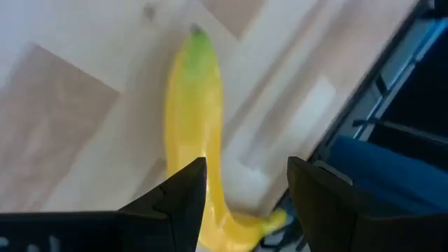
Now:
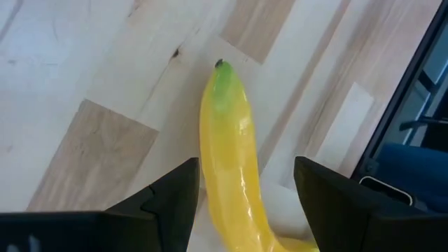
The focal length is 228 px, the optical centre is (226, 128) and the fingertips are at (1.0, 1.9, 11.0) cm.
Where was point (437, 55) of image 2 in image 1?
[393, 64]
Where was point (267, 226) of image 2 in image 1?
[223, 200]
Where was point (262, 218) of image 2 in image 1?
[218, 192]
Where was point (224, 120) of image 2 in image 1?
[194, 92]
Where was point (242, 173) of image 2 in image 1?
[205, 148]
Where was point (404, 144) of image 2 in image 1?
[354, 138]
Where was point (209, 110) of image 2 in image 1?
[179, 79]
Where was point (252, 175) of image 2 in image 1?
[214, 151]
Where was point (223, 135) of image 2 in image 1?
[191, 108]
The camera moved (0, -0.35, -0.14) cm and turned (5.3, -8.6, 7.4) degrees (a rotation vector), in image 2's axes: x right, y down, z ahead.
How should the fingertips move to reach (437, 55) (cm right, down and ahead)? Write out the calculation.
Match in image 1: (393, 64)
Lens distortion: small
Corrected for the turn = (393, 64) rotated by (-5.3, 8.6, -7.4) degrees = (437, 54)
Parallax in y = 54 − 55 = -1 px, too small to triangulate
Depth ≈ 23.1 cm
Right of the camera ≈ 21.7 cm
Down from the camera ≈ -7.5 cm
From the fingertips = (right, down, depth) − fingertips = (21.7, -7.5, 23.1) − (1.0, 1.9, 11.0) = (20.7, -9.4, 12.1) cm
Would the fingertips close on that exact spot? no
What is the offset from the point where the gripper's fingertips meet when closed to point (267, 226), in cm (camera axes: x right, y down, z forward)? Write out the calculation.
Match in image 1: (223, 200)
Lens distortion: small
Corrected for the turn = (223, 200) rotated by (-5.3, 8.6, -7.4) degrees = (269, 223)
Parallax in y = 223 − 226 = -3 px, too small to triangulate
Depth ≈ 16.2 cm
Right of the camera ≈ 3.0 cm
Down from the camera ≈ 7.1 cm
From the fingertips = (right, down, depth) − fingertips = (3.0, 7.1, 16.2) − (1.0, 1.9, 11.0) = (2.0, 5.2, 5.2) cm
Would the fingertips close on that exact spot? no
